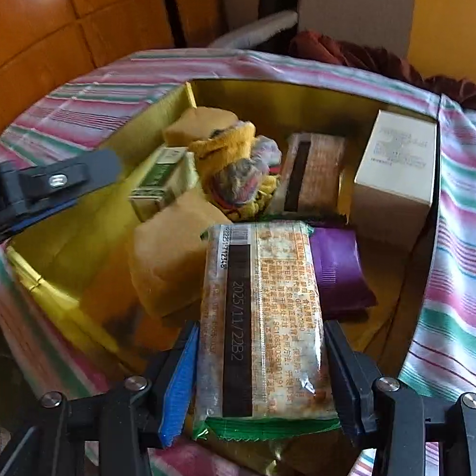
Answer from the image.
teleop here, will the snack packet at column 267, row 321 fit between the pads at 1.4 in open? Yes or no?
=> no
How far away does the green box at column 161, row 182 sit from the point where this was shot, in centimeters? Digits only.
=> 21.6
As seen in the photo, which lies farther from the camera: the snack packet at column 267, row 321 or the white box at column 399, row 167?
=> white box
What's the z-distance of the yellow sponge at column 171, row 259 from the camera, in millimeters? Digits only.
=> 167
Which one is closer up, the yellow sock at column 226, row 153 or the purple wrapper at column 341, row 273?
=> purple wrapper
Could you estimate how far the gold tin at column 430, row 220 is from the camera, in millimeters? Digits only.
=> 156
